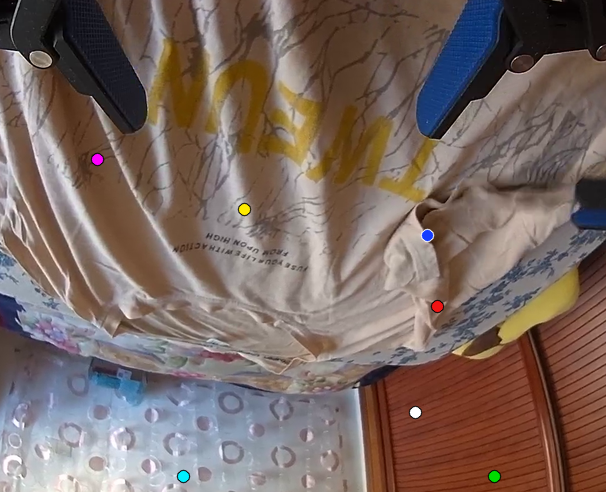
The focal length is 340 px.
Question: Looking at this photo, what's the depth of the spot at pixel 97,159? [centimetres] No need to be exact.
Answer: 15 cm

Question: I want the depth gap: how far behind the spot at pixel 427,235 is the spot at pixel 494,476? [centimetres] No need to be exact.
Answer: 47 cm

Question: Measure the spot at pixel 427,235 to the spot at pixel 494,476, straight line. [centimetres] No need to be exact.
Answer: 94 cm

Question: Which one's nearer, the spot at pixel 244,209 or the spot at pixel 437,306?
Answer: the spot at pixel 244,209

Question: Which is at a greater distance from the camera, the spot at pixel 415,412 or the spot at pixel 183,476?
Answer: the spot at pixel 183,476

